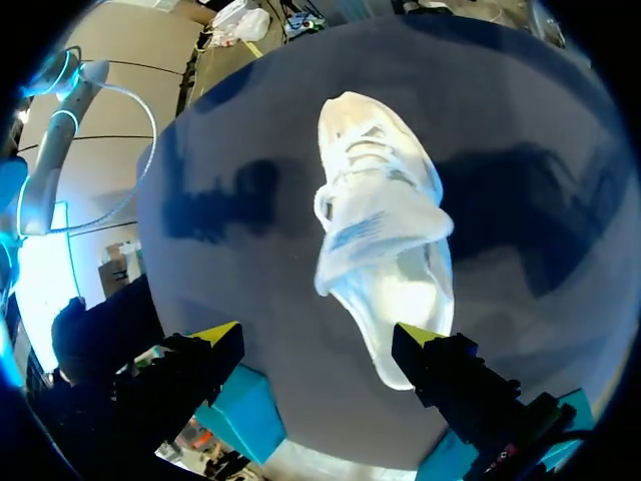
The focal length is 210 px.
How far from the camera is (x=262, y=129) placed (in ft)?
0.926

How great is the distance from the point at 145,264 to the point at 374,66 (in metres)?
0.939

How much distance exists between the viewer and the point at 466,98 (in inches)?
6.12

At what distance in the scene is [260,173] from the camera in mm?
299

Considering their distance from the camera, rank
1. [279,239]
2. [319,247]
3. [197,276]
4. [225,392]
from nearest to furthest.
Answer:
[319,247]
[279,239]
[225,392]
[197,276]

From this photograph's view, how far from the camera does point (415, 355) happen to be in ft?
0.255

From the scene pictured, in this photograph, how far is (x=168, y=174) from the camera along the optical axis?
0.436 meters

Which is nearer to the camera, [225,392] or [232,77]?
[232,77]

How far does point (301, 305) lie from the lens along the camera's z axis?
310 millimetres

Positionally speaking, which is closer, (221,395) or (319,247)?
(319,247)

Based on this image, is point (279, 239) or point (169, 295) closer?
point (279, 239)

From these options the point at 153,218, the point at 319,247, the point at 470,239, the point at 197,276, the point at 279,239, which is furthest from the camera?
the point at 153,218

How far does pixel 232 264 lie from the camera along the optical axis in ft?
1.193

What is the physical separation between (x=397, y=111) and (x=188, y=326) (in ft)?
2.346

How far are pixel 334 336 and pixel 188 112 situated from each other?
0.569 meters

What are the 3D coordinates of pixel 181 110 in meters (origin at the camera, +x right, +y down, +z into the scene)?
(-1.424, -1.399, 1.528)

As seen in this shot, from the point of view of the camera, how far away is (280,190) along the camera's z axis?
28.9 cm

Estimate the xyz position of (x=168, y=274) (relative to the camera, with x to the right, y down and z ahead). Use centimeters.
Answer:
(-45.7, 8.8, 52.6)

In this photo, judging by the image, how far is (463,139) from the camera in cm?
17.3

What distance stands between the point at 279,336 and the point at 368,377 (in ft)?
0.546

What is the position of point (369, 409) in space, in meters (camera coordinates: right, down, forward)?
(0.092, 0.299, 0.294)

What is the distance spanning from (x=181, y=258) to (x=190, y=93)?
2.100 metres

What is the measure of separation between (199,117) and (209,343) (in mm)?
472
